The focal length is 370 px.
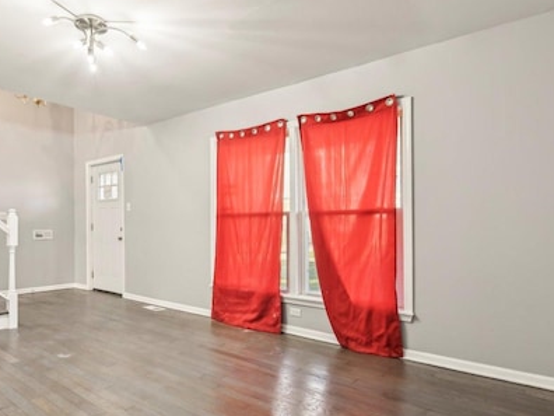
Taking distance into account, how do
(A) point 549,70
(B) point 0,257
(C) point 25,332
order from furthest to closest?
(B) point 0,257 → (C) point 25,332 → (A) point 549,70

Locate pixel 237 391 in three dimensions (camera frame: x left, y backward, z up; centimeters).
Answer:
(29, -241, -125)

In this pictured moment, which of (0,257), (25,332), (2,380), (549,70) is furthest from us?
(0,257)

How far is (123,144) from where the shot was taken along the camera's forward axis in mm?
5456

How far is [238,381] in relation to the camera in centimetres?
257

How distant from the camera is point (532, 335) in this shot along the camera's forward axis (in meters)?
2.79

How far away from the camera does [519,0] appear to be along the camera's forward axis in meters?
2.72

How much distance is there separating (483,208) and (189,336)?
279 centimetres

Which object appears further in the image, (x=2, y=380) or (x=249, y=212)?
(x=249, y=212)

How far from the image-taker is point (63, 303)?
4840mm

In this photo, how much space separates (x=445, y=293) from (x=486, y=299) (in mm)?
263

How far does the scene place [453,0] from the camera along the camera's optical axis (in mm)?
2653

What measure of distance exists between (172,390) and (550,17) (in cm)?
361

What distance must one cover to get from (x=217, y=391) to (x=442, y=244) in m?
2.08

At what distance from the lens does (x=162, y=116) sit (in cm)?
483

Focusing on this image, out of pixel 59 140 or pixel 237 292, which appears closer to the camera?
pixel 237 292

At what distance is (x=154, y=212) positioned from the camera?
196 inches

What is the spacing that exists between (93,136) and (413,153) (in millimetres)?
5075

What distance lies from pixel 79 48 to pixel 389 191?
2.85 m

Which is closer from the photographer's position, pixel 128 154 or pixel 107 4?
pixel 107 4

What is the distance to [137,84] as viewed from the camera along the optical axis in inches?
145

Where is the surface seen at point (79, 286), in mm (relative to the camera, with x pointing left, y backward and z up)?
(3550, -6017, -1400)

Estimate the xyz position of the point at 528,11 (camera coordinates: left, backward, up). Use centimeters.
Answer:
(-167, -286, 132)
